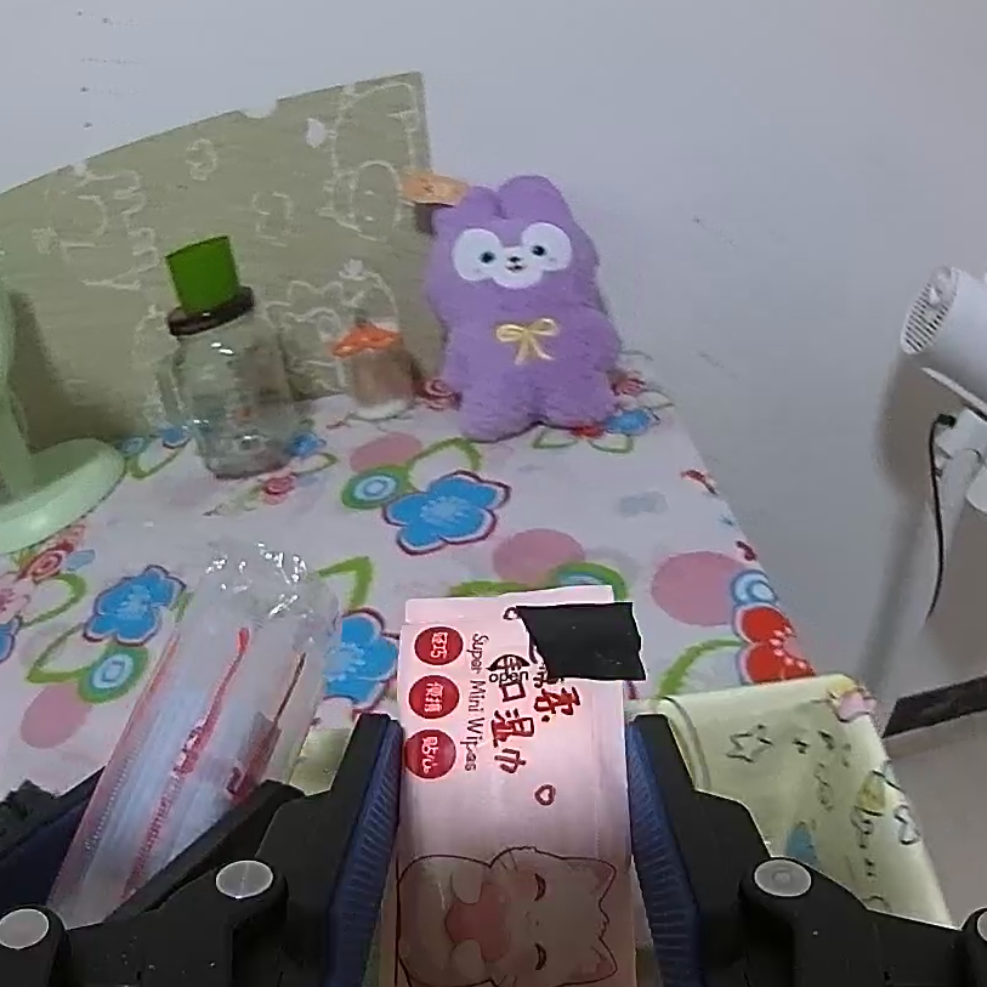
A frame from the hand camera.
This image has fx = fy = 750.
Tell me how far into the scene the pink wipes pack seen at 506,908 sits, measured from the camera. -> The camera is 10.7 centimetres from the pink wipes pack seen at 506,908.
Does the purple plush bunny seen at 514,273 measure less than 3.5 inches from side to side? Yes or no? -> no
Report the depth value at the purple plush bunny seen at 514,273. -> Looks like 54.2 centimetres.
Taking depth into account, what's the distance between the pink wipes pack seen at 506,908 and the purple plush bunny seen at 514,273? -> 51.0 centimetres
